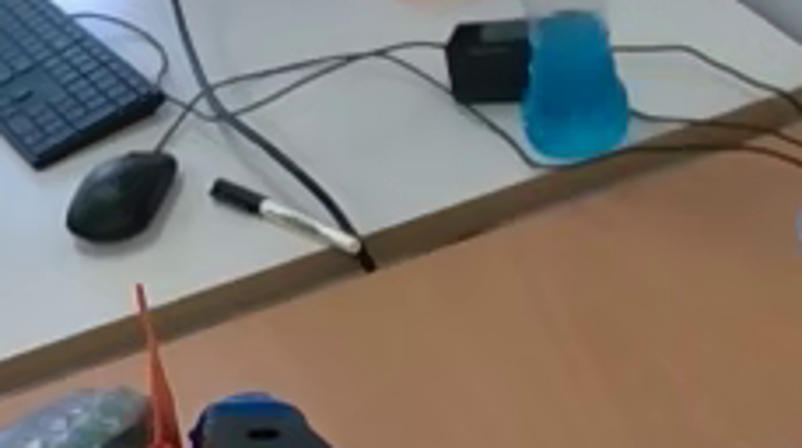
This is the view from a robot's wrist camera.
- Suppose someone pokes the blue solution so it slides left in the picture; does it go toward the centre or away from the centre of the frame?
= toward the centre
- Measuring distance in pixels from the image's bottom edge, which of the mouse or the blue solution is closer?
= the mouse
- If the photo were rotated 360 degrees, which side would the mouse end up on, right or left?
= left
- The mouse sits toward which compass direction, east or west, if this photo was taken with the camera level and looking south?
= east
